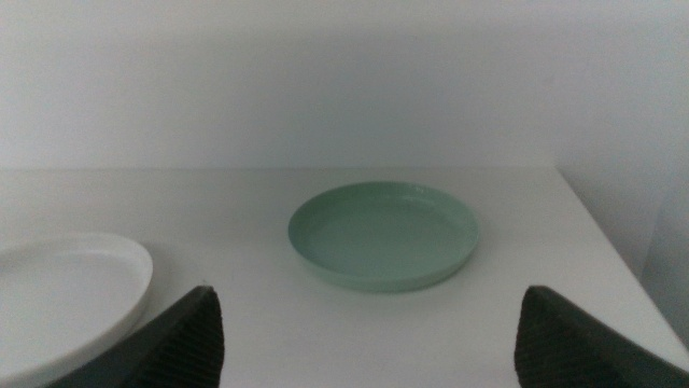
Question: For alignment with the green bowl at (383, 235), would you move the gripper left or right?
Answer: right

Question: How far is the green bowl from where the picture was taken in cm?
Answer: roughly 49.4 cm

